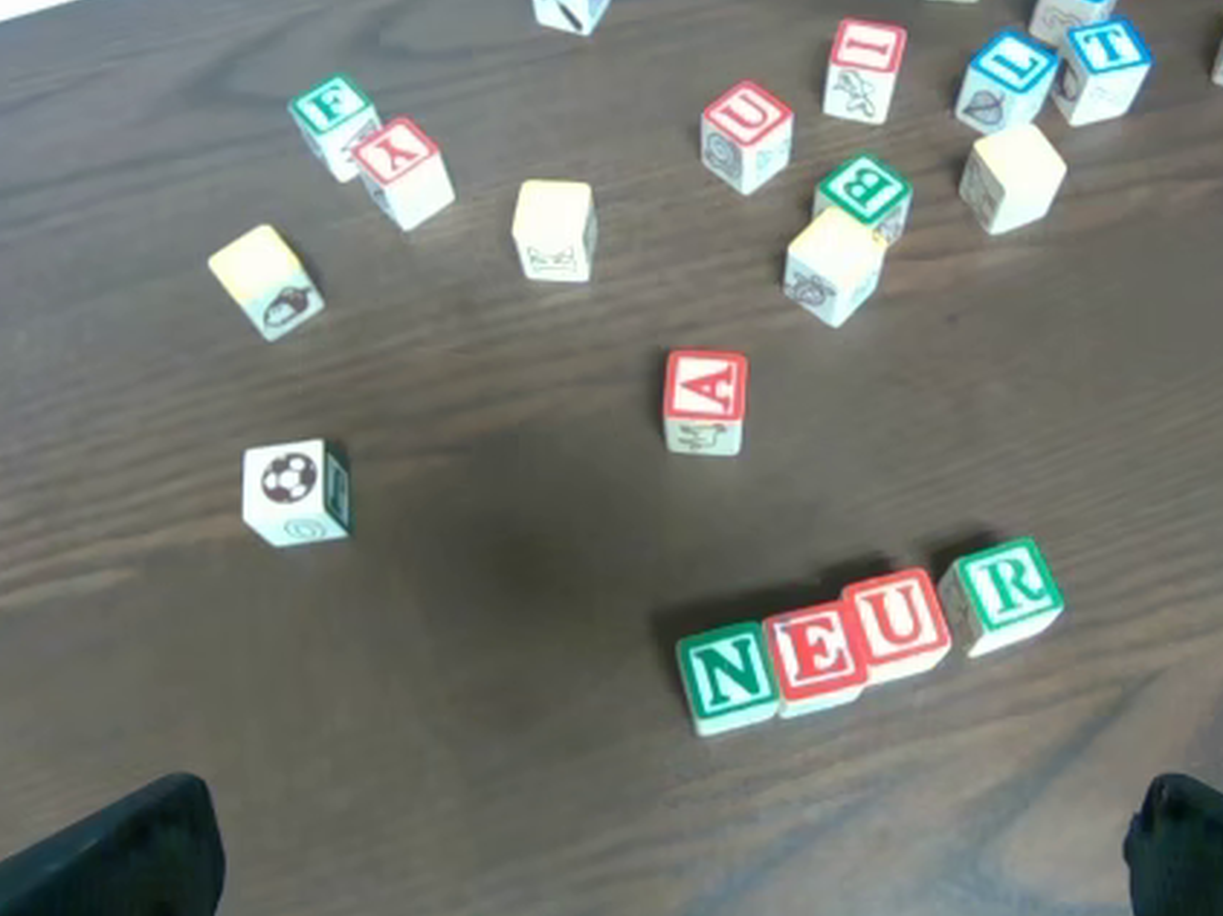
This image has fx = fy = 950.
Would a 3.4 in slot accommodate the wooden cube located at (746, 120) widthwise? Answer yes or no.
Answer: yes
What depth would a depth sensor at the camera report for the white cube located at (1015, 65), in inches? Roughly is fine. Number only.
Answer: 16
